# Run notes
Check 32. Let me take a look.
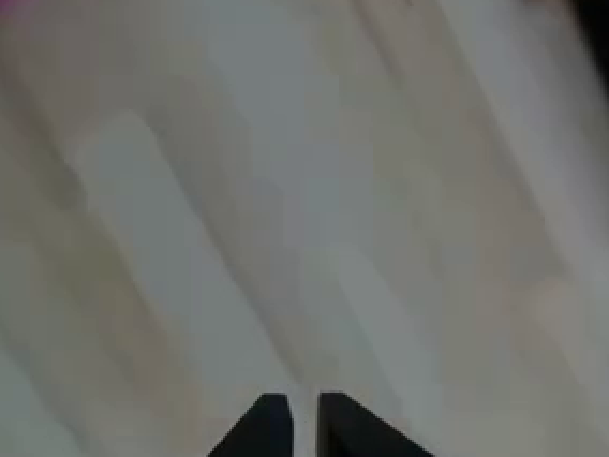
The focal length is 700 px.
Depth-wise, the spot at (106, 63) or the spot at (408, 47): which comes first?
The spot at (106, 63).
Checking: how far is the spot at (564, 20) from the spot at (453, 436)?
Approx. 13.3 centimetres.
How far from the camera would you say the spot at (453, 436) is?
Approx. 21.1 centimetres.
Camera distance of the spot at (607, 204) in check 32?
Approx. 23.4 centimetres.
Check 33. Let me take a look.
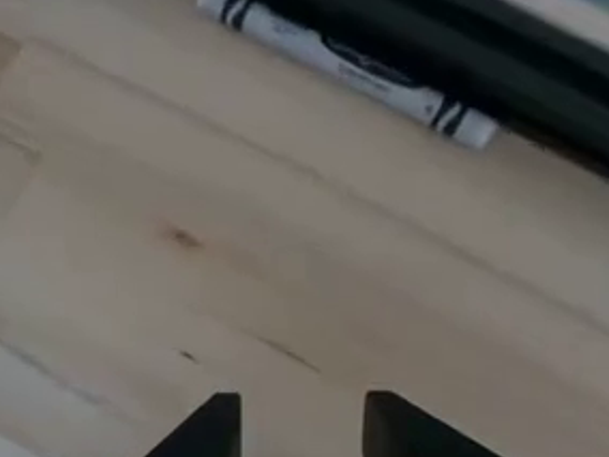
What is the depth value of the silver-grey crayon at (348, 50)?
Approx. 18.6 centimetres.
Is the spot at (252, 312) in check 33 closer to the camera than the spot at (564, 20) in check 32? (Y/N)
Y.
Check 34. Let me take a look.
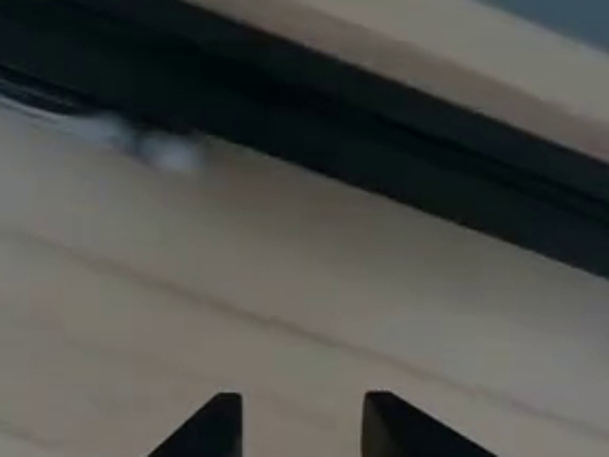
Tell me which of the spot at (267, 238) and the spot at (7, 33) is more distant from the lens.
The spot at (267, 238).
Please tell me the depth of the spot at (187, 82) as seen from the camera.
Approx. 12.9 centimetres.
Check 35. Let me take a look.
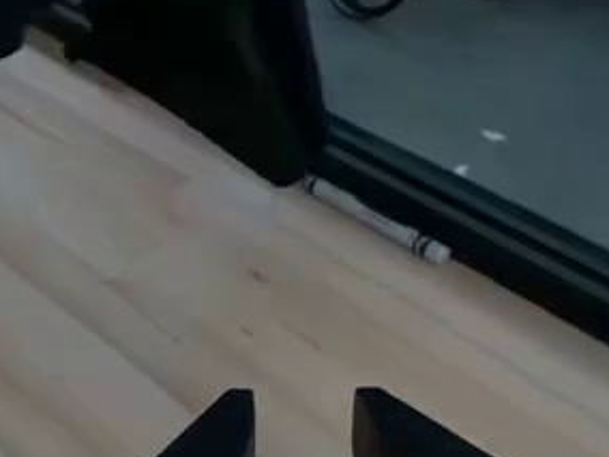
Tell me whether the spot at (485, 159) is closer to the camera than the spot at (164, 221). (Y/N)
N.
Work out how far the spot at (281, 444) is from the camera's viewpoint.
Approx. 23.7 centimetres.
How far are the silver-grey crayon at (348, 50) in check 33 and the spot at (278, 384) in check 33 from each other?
Approx. 8.7 centimetres.
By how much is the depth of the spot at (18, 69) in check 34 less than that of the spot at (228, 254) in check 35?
17.3 centimetres.
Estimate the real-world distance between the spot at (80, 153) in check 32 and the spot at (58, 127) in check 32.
Approx. 0.8 centimetres.
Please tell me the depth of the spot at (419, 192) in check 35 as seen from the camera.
Approx. 31.7 centimetres.
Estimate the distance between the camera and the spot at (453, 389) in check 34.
Approx. 16.1 centimetres.
